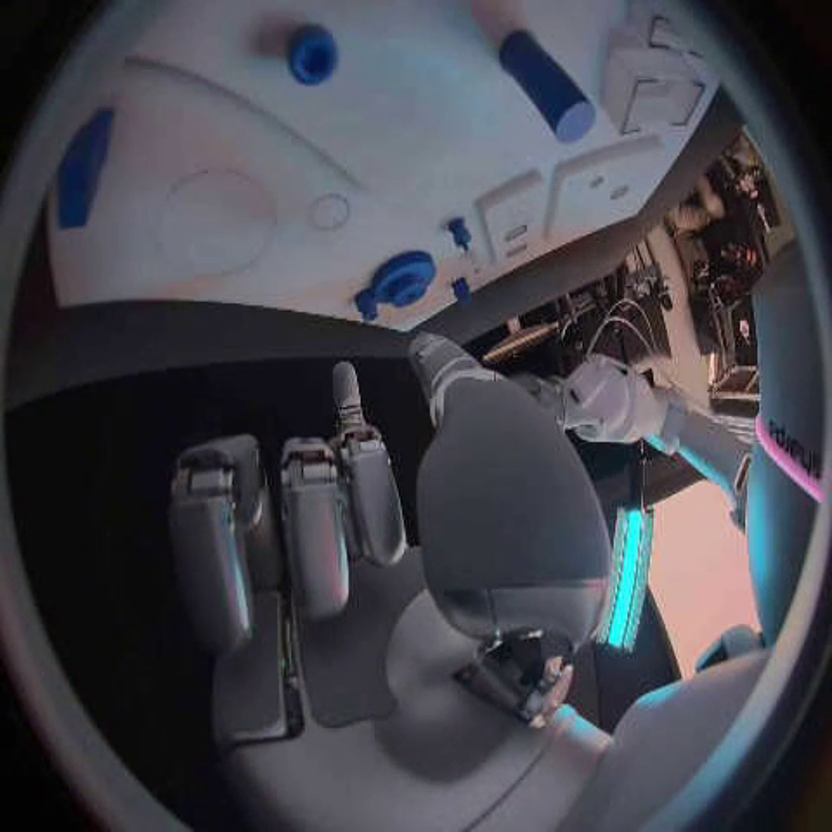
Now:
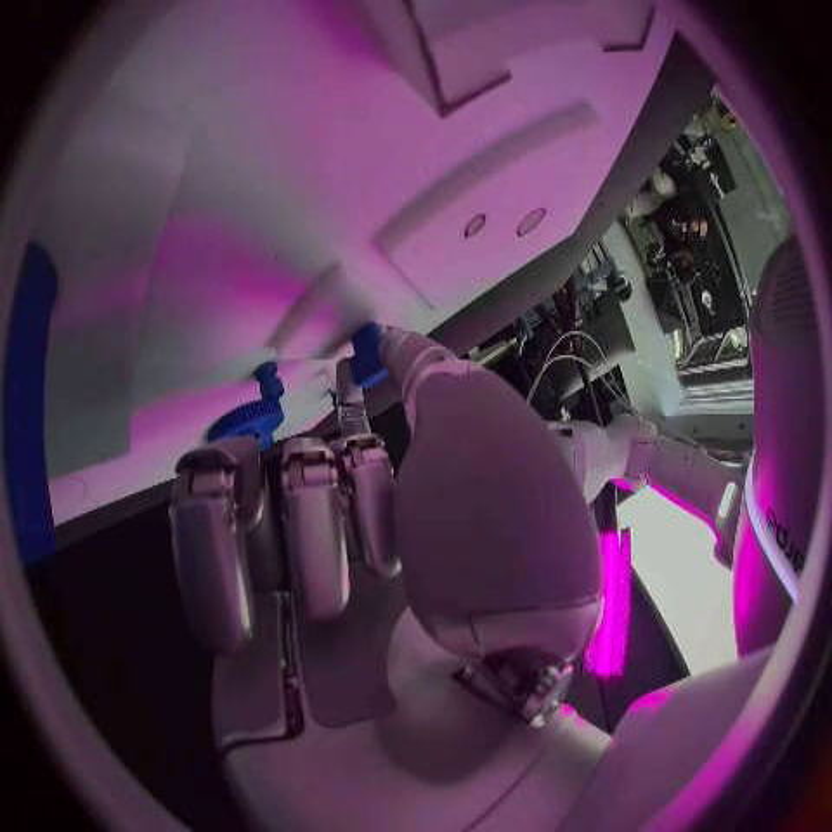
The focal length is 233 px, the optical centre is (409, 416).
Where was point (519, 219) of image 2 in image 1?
[613, 189]
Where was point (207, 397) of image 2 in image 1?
[421, 218]
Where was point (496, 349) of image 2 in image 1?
[536, 330]
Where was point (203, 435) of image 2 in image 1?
[377, 264]
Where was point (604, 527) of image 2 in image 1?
[628, 504]
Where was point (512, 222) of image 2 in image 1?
[609, 189]
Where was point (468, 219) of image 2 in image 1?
[594, 178]
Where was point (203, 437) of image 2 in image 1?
[375, 266]
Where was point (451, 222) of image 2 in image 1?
[588, 176]
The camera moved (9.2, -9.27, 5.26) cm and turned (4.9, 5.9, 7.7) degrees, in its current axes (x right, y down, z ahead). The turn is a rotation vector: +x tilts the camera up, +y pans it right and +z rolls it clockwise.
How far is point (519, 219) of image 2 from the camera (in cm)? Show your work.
Match in image 1: (613, 189)
Lens distortion: too large to triangulate
Depth ~ 11.2 cm
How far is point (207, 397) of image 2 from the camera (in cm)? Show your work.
Match in image 1: (421, 218)
Lens distortion: too large to triangulate
Depth ~ 10.2 cm
